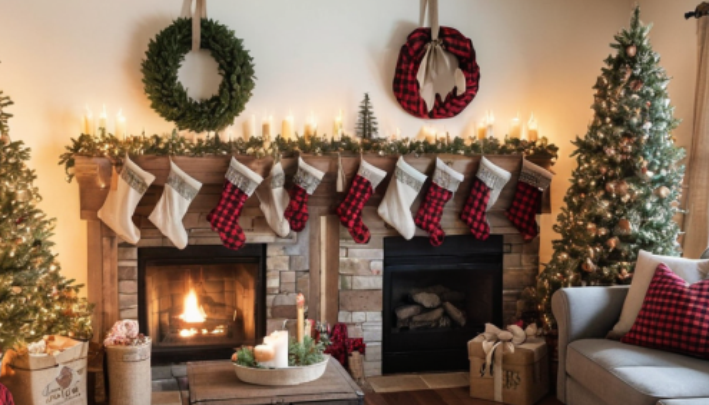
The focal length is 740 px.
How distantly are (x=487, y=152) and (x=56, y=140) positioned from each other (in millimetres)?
2555

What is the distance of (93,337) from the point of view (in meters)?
4.12

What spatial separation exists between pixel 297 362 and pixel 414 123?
226cm

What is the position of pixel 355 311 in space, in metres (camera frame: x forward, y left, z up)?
(4.48, -0.01, -0.66)

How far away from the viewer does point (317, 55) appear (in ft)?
15.0

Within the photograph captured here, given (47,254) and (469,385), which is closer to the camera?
(47,254)

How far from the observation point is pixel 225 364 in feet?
10.3

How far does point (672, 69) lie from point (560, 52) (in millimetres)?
707

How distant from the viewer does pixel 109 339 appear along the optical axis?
12.7 feet

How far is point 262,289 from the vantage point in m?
4.41

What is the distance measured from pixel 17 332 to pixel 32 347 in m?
0.17

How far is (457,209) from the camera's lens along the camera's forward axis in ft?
14.9

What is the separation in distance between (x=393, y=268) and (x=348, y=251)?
1.02 ft

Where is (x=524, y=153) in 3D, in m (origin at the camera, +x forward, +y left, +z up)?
(4.50, -1.03, 0.30)

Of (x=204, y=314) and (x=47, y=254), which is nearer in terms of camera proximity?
(x=47, y=254)

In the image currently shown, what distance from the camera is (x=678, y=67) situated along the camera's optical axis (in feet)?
14.8

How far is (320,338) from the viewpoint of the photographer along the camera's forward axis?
321 cm

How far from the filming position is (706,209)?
4.10 m

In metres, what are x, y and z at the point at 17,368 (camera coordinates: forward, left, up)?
(3.50, 1.62, -0.80)

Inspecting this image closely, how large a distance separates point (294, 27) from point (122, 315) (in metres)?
2.01
